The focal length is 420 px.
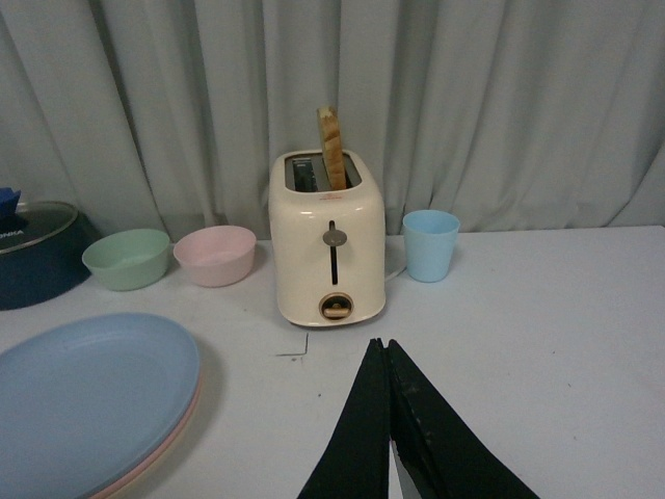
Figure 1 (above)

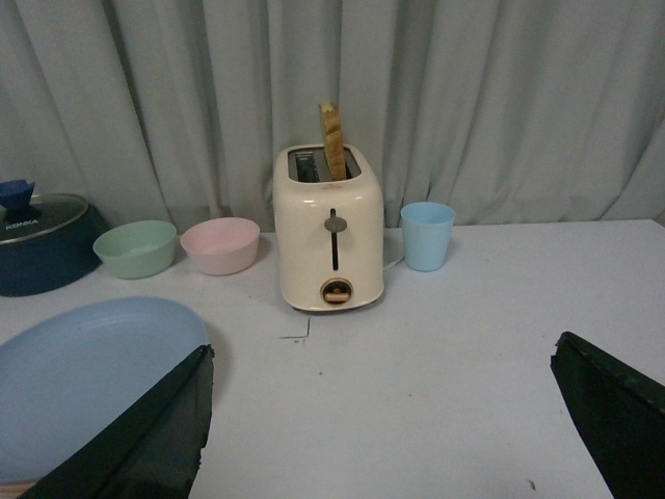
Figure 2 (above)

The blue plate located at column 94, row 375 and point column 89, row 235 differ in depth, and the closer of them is the blue plate located at column 94, row 375.
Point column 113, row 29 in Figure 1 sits 51.4cm from the camera.
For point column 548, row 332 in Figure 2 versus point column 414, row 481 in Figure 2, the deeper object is point column 548, row 332 in Figure 2.
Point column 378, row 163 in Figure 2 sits 62.9cm from the camera.
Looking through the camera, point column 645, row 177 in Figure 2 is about 67.6cm away.
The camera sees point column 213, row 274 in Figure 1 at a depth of 57.0cm.
